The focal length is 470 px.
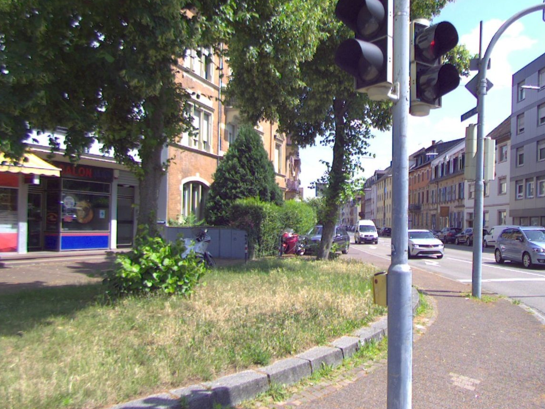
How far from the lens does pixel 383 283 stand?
27.4 feet

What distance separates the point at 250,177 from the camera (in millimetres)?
21507

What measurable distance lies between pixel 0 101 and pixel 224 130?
19290 mm

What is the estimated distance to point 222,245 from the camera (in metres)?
19.1

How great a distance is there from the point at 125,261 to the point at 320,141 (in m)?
8.67

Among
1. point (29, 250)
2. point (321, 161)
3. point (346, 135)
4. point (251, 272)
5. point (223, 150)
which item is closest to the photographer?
point (251, 272)

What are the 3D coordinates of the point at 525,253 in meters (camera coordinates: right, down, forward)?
(9.82, 1.82, 17.33)

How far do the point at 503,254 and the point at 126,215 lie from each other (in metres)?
16.2

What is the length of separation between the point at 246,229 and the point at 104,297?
38.3 ft

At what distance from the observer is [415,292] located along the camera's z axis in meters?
8.13

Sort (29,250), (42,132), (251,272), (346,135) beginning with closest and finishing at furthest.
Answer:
(42,132)
(251,272)
(346,135)
(29,250)

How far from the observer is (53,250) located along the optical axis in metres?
17.9

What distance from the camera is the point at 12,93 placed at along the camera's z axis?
19.3 feet

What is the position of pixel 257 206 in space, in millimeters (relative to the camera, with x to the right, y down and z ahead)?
(-584, 91, 19597)

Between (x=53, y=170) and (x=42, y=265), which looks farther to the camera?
(x=42, y=265)

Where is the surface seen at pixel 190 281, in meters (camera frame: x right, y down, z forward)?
(-1.42, 1.30, 8.46)

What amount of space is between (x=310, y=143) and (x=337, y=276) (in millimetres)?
8112

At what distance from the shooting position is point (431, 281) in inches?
449

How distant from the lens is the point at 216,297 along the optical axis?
22.5 feet

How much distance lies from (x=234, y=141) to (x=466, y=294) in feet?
51.4

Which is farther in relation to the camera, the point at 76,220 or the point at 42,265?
the point at 76,220

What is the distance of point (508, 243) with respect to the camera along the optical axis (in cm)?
1868

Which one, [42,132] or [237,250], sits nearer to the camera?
[42,132]
